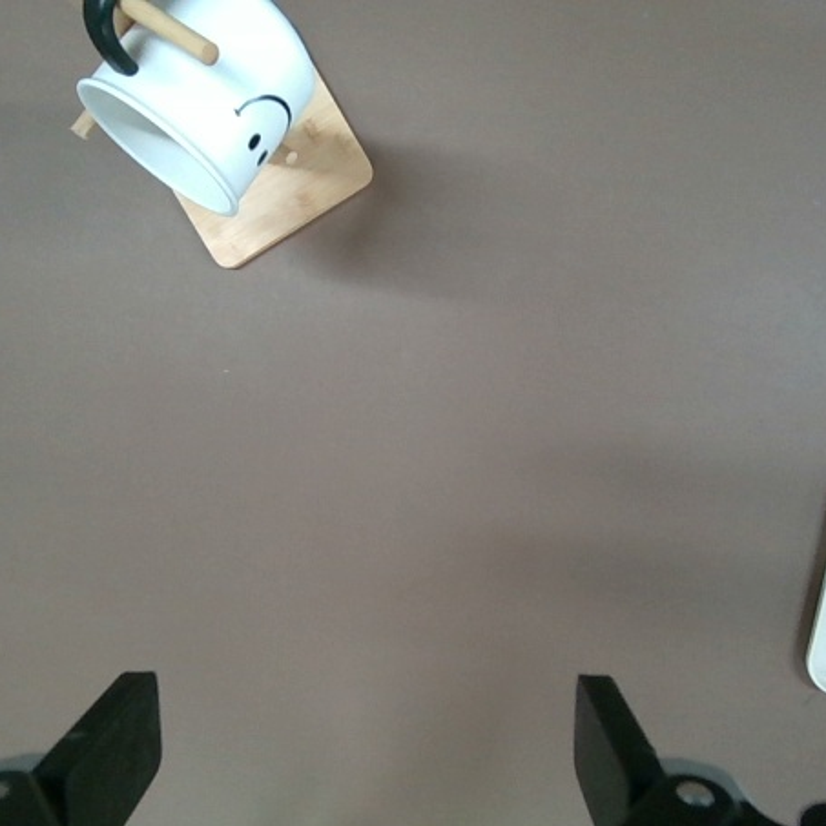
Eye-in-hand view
- fingertip offset to the cup (centimeters; use signs: + is left and up and forward): (+9.1, +19.9, +18.9)
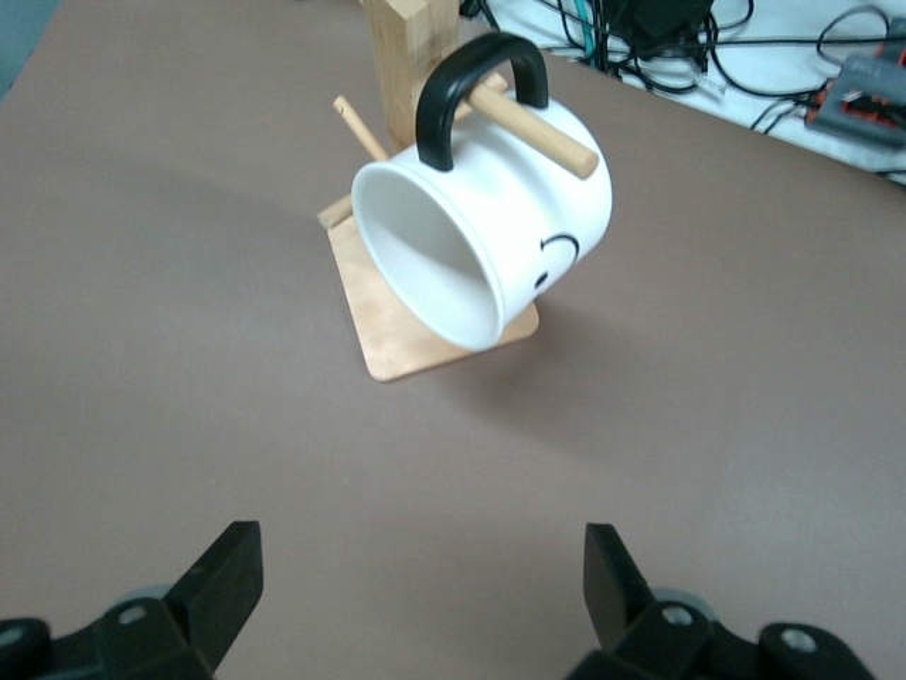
- fingertip offset to the cup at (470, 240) (centimeters; count left and up and forward as positive): (-1.5, +9.8, +5.0)
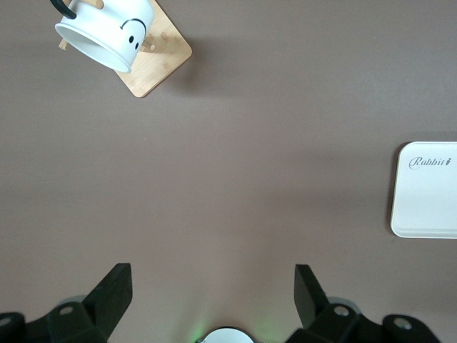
- fingertip offset to the cup (centimeters; use signs: + is left and up and forward): (+13.2, +21.3, +17.3)
